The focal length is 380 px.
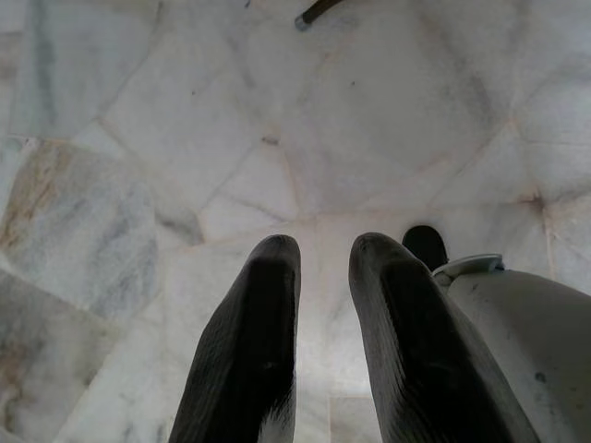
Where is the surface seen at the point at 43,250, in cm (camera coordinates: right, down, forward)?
(-57.6, 6.6, 85.1)

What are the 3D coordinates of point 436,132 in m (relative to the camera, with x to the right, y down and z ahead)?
(0.237, -0.154, 0.655)

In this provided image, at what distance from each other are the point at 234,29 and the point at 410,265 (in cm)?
79.8

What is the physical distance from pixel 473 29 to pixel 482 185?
270 mm

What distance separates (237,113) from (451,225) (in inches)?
17.60

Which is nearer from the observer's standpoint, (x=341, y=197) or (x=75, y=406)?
(x=341, y=197)

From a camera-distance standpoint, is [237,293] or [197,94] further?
[197,94]

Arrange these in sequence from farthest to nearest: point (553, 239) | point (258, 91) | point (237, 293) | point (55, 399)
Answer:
point (55, 399), point (258, 91), point (553, 239), point (237, 293)

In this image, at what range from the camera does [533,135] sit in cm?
62.5

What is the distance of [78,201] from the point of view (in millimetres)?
833

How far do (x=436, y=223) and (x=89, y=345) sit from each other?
2.478ft

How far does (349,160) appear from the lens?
685mm

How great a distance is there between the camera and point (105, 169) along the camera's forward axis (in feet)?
2.691

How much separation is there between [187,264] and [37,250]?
1.266 ft

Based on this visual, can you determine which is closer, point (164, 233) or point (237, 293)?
point (237, 293)

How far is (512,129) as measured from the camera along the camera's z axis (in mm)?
632

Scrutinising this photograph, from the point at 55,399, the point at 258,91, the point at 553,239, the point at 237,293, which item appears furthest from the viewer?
the point at 55,399

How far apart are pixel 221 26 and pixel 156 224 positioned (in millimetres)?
424

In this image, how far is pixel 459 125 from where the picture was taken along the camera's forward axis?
2.126ft

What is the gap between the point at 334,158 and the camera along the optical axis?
691mm

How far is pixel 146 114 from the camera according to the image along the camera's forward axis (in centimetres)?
80.5

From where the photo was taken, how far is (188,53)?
0.784 m

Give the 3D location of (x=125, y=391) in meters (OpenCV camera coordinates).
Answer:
(-0.364, 0.357, 0.791)
